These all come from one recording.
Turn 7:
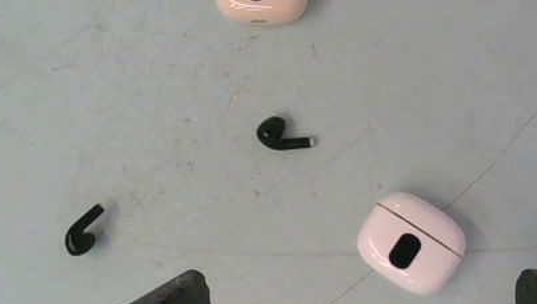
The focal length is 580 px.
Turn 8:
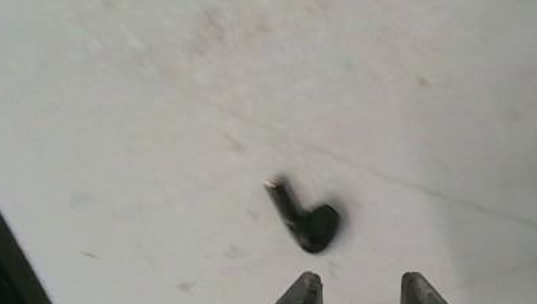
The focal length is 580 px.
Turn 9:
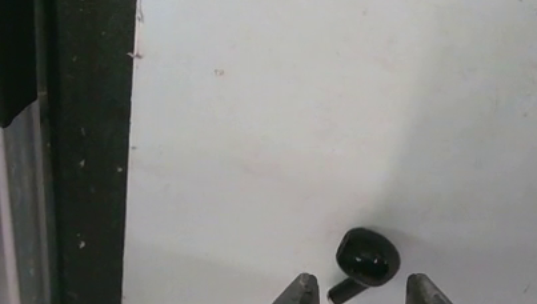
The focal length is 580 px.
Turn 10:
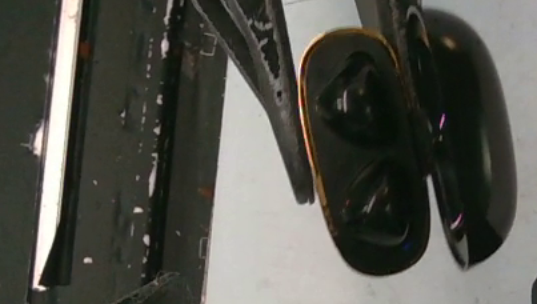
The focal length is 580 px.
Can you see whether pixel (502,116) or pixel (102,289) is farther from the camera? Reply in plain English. In this photo, of pixel (502,116) and pixel (102,289), the more distant one is pixel (102,289).
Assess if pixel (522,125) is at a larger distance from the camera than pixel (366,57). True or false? true
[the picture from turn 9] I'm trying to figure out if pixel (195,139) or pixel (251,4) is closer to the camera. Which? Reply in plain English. In the depth comparison of pixel (195,139) and pixel (251,4), the closer one is pixel (251,4).
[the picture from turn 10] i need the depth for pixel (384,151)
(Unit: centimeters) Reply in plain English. The distance between the lens and pixel (384,151) is 11.4 centimeters.
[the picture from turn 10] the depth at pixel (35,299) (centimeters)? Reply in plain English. From the look of it, pixel (35,299) is 33.0 centimeters from the camera.
